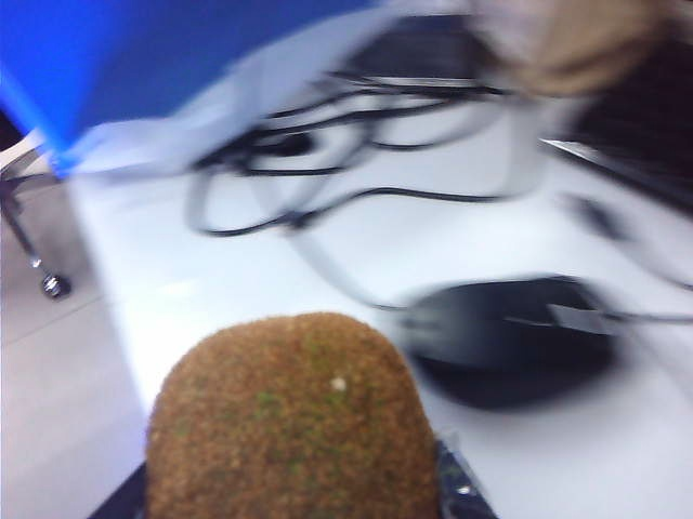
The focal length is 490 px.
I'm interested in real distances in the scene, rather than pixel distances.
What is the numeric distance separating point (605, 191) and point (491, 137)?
9.0cm

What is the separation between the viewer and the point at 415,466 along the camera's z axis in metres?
0.081

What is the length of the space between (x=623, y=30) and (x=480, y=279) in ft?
0.713

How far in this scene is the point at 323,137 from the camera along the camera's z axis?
395mm

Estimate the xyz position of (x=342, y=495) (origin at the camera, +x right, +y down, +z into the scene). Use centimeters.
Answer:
(-0.1, 3.5, 7.2)

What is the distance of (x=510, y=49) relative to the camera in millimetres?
371

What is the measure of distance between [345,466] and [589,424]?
0.631ft

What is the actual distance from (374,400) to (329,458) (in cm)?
1.2

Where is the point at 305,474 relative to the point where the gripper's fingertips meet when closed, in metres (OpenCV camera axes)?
(0.002, -0.006, -0.024)

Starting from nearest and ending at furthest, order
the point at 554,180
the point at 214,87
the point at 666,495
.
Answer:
1. the point at 666,495
2. the point at 554,180
3. the point at 214,87

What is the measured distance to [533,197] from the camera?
0.320 meters

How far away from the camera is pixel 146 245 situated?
0.350 m

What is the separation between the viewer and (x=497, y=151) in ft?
1.157

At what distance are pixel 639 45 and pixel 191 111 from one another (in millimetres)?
347

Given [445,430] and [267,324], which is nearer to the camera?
[267,324]

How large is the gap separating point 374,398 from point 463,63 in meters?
0.360

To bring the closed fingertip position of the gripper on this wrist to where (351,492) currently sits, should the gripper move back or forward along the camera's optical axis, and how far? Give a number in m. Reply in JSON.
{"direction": "back", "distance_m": 0.023}

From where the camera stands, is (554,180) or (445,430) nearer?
(445,430)

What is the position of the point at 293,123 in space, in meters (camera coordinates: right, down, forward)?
(-0.048, -0.111, 0.407)

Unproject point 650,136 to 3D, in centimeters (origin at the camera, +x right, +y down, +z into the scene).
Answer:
(17.6, -7.2, 29.3)

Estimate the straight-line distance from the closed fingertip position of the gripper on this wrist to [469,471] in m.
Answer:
0.151

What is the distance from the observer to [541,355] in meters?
0.213

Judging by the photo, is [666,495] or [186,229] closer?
[666,495]

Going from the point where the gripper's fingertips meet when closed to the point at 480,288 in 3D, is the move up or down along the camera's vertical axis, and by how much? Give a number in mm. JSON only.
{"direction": "up", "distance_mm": 23}

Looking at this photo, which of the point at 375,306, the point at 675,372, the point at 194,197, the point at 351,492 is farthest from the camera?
the point at 194,197

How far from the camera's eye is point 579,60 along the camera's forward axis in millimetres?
355

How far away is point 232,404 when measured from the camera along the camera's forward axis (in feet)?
0.256
